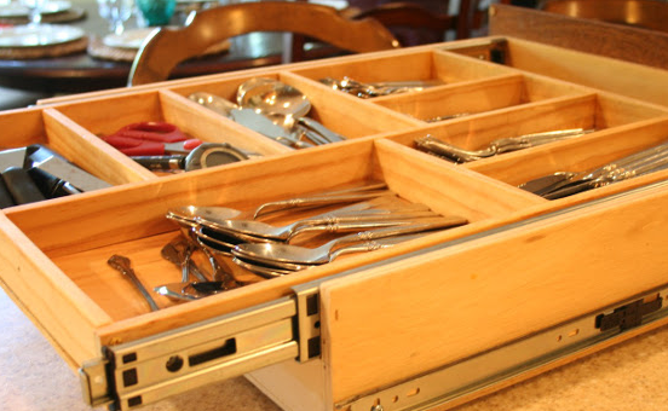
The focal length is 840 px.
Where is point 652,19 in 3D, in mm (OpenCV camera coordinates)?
(639, -373, 1677)

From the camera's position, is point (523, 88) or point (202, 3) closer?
point (523, 88)

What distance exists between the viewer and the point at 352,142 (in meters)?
0.90

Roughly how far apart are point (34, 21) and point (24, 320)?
1.93 meters

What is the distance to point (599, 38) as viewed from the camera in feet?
4.17

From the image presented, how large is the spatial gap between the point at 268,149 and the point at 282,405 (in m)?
0.33

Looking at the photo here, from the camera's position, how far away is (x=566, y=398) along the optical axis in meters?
0.69

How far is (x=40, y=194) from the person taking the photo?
86 centimetres

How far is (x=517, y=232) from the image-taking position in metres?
0.64

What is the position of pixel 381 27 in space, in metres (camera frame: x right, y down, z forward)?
(0.09, -0.35, 1.65)

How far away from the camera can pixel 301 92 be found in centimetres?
118

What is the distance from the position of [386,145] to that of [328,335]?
361 millimetres

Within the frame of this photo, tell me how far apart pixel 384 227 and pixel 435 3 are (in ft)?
13.6

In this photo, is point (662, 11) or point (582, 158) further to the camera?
point (662, 11)

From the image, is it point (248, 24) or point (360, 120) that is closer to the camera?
point (360, 120)

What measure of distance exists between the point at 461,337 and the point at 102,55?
165 centimetres

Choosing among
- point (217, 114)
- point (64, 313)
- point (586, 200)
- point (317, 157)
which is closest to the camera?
point (64, 313)

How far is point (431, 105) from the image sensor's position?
114 cm

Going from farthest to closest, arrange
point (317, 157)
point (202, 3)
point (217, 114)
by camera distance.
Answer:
point (202, 3)
point (217, 114)
point (317, 157)

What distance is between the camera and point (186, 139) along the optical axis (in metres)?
1.07

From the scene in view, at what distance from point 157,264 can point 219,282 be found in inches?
3.8

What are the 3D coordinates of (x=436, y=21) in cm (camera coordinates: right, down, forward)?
(28, -50, 229)

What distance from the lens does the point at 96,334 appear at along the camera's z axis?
1.69 ft
